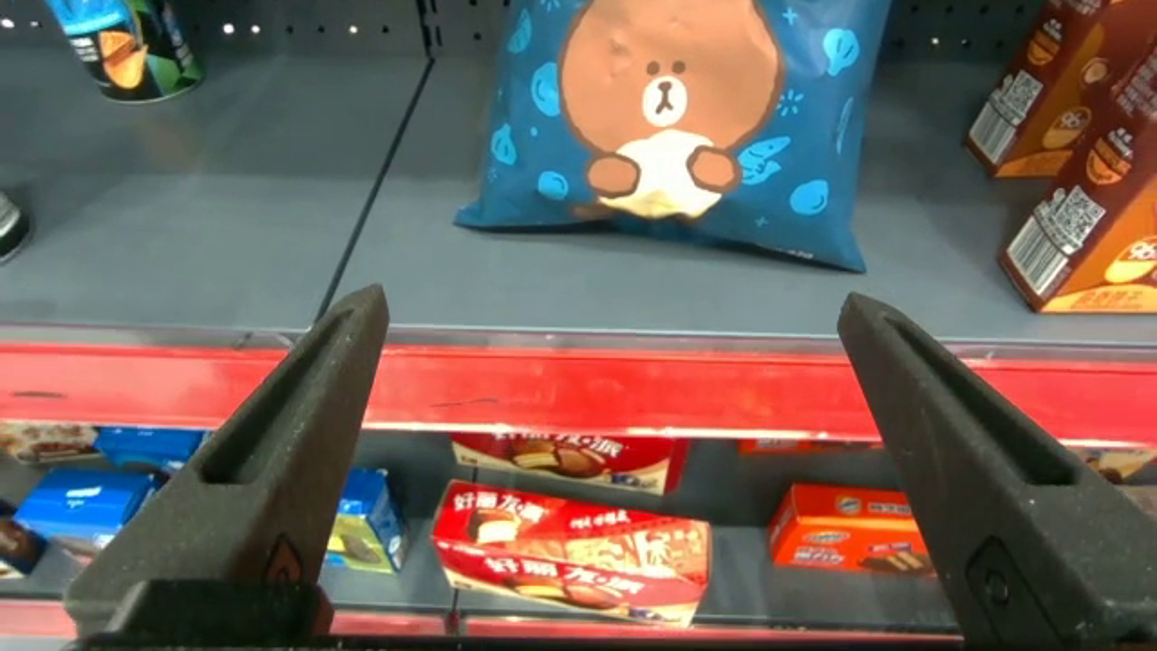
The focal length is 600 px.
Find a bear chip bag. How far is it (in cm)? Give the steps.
Pixel: (678, 109)
Edges: (494, 99), (861, 134)
Size in the image = √((861 − 494)² + (134 − 99)²) = 369 px
Physical size ≈ 16.6 cm
Depth = focal length × physical size ÷ size in the image = 600 × 16.6 ÷ 369 = 27.0 cm
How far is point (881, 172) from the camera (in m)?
0.381
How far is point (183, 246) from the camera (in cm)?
31.9
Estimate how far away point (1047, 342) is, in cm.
28.2
